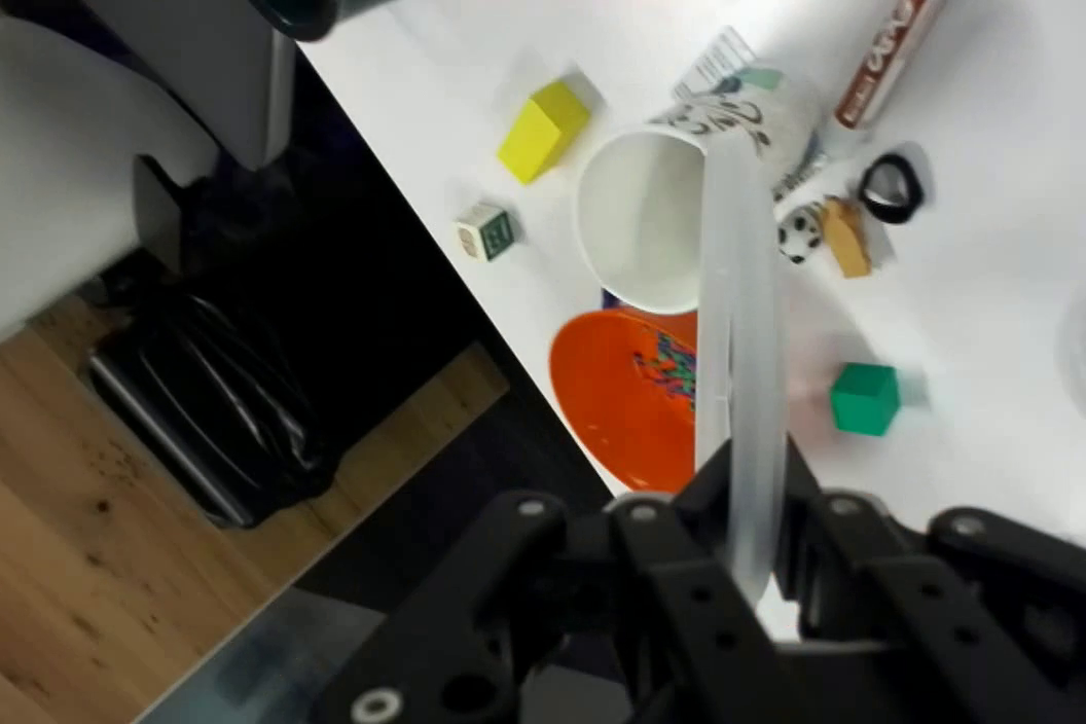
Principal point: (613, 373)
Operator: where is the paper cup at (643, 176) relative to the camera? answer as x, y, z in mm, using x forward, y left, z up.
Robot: (336, -12, 89)
